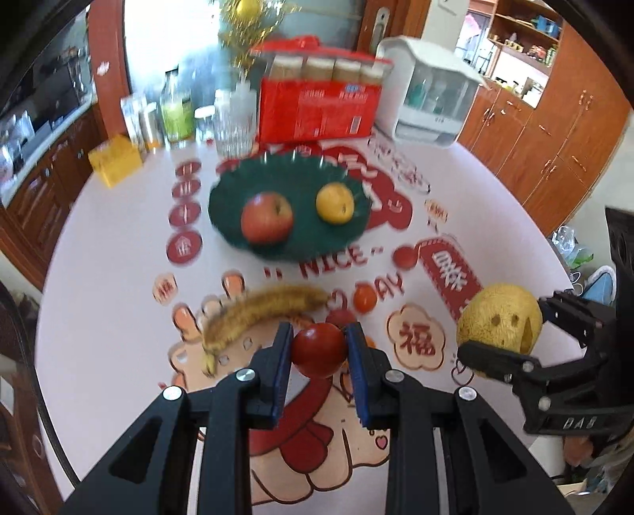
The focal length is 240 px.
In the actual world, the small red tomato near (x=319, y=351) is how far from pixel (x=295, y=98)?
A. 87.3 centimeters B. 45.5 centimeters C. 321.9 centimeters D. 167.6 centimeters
B

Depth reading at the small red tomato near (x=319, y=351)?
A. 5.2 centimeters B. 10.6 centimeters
B

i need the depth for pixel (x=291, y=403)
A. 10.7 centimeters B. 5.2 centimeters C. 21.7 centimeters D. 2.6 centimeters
C

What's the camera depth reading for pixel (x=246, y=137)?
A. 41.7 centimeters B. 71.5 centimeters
A

